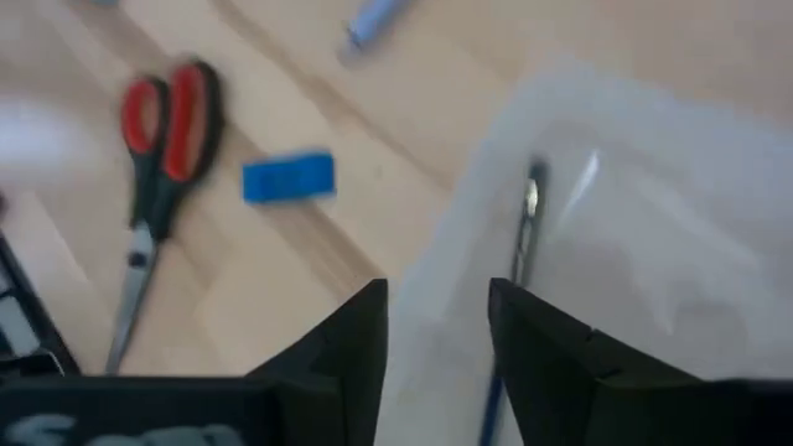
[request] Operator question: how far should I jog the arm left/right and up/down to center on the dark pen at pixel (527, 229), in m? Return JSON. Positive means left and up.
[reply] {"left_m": -0.038, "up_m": 0.000}
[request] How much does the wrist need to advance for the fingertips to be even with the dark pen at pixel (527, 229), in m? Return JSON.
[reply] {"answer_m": 0.046}
